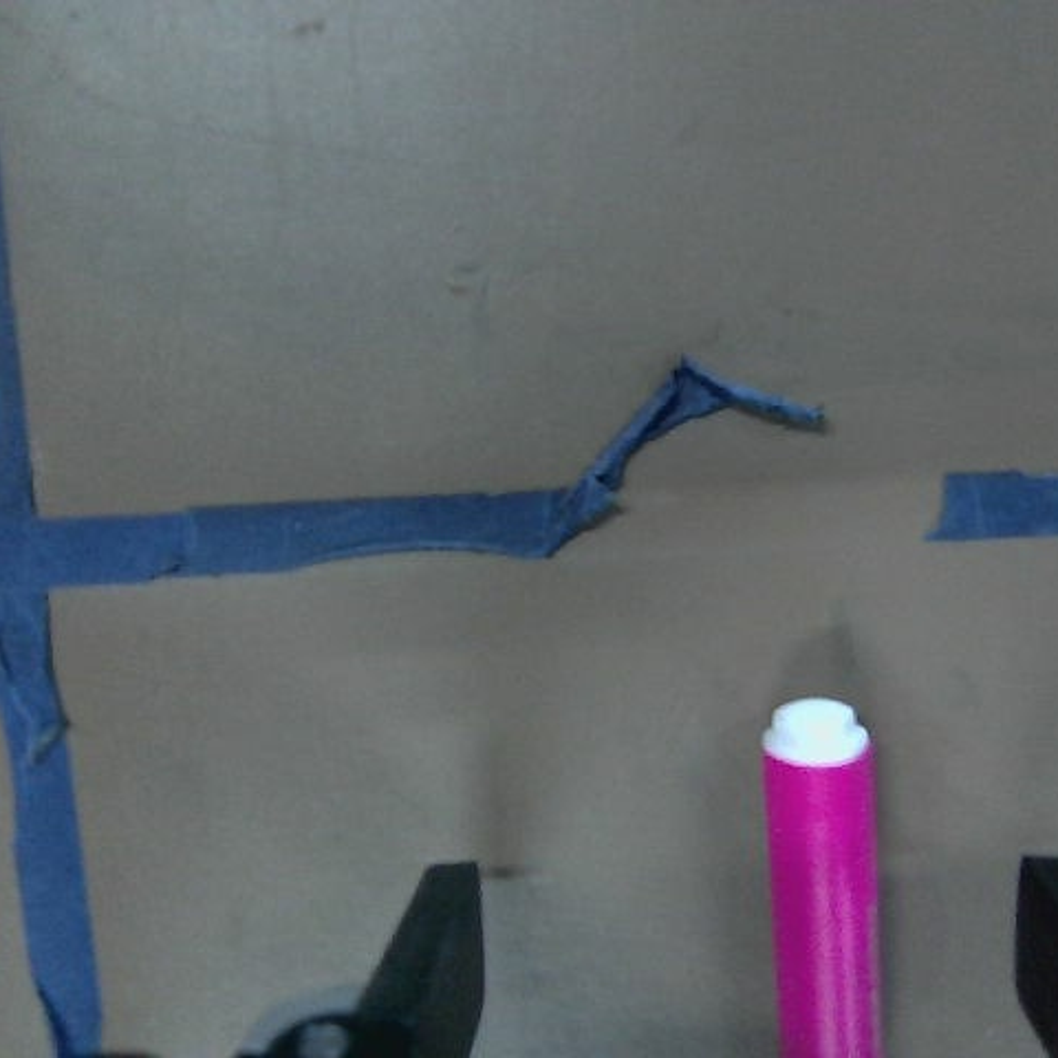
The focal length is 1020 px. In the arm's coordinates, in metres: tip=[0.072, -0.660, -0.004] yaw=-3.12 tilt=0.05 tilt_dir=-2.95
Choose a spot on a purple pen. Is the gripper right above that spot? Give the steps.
Purple pen: at (821, 783)
Going straight down, the gripper lands at: (747, 905)
Error right in the image ≈ 0.010 m
Error up in the image ≈ 0.024 m
Image right, in the arm's axes = (cos(yaw), sin(yaw)) = (cos(-3.12), sin(-3.12)) = (-1.000, -0.022)
Image up, in the arm's axes = (-sin(yaw), cos(yaw)) = (0.022, -1.000)
Move = error right × image right + error up × image up = 0.010 × (-1.000, -0.022) + 0.024 × (0.022, -1.000) = (-0.009, -0.024) m
New position = tip + move = (0.072, -0.660) + (-0.009, -0.024) = (0.063, -0.684) m
Distance to move = √((-0.009)² + (-0.024)²) = 0.026 m
Lined up (within 0.02 m)? 0.026 ≥ 0.02, so no
